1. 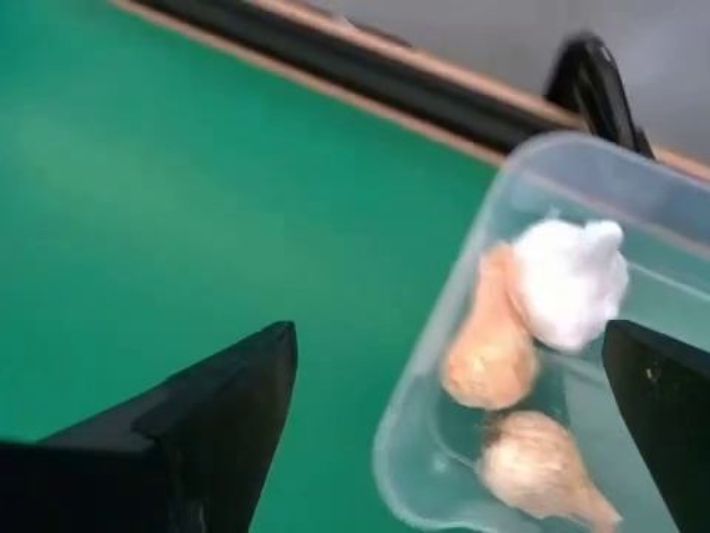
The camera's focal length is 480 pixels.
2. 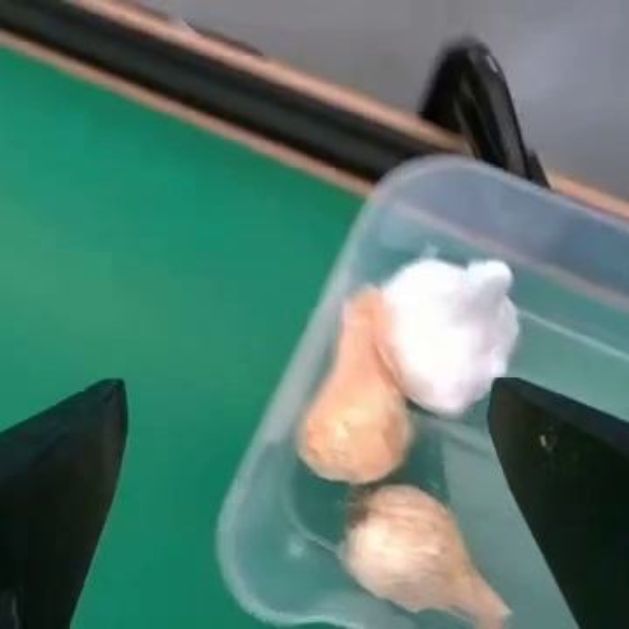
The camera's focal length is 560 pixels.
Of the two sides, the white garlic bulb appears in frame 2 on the right.
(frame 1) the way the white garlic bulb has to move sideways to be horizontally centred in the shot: left.
